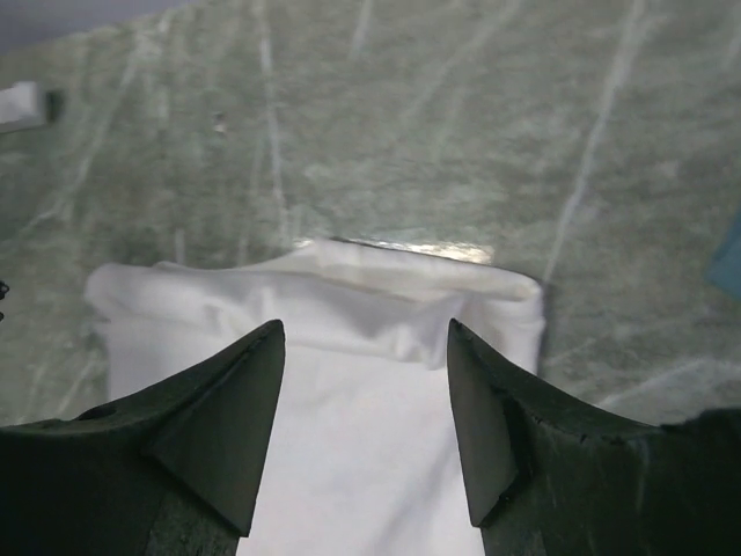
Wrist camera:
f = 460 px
<question>you're the gripper. is the white cloth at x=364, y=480 less than 11 inches from your fingertips? (yes/no)</question>
<answer>Yes.</answer>
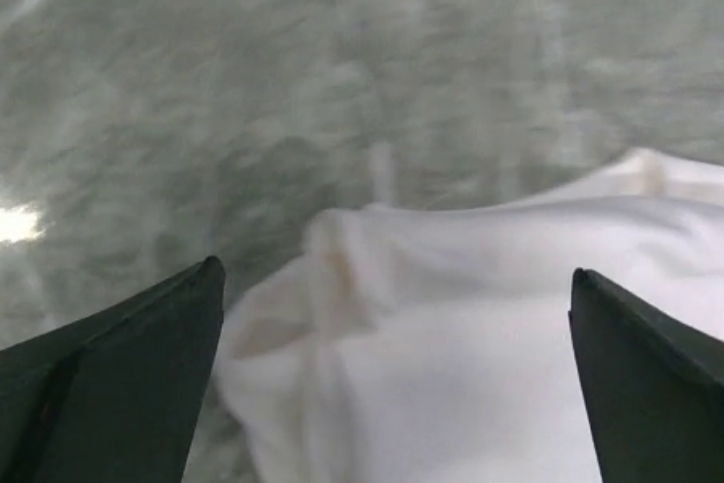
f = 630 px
<question>you're the gripper. is the white cloth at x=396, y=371 less than 3 inches from your fingertips? (yes/no)</question>
<answer>No.</answer>
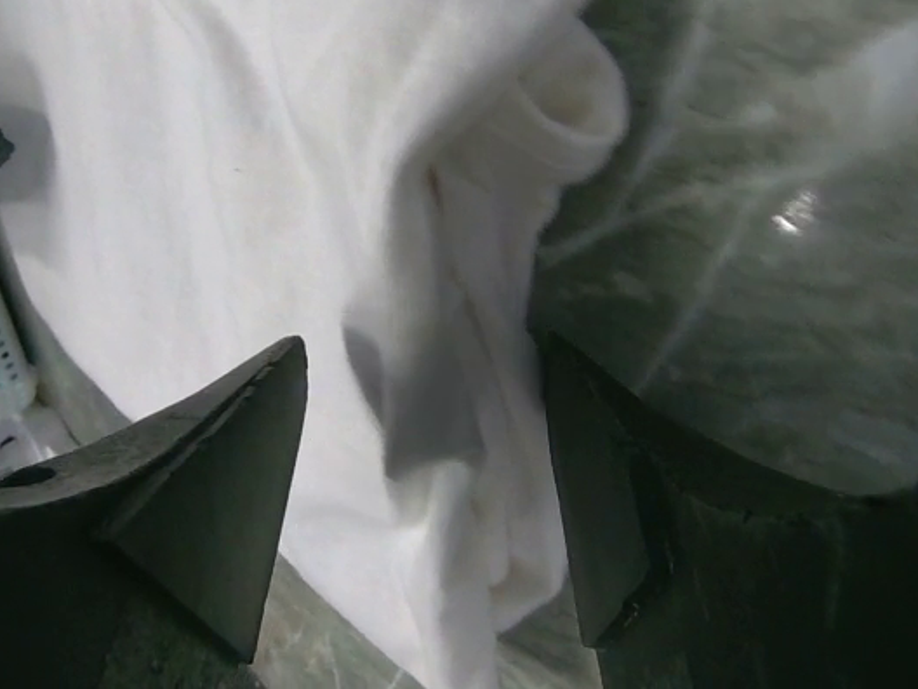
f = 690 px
<question>you're the gripper. is the white cloth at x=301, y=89 less than 4 inches from your fingertips? (yes/no)</question>
<answer>Yes.</answer>
